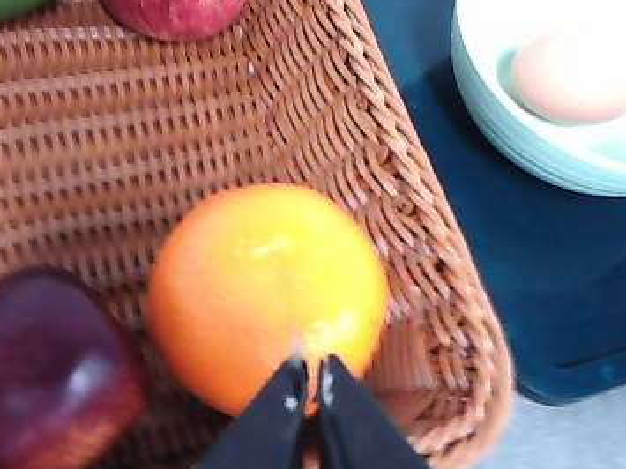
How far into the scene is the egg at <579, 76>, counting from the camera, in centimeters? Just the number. 36.7
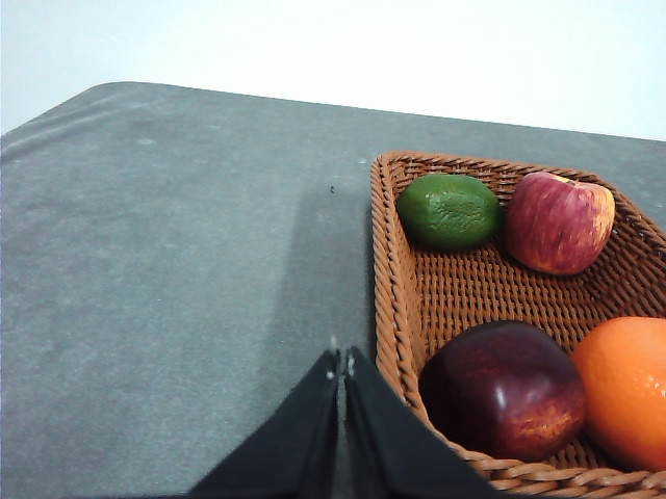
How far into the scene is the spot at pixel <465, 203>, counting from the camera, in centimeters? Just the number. 34.3
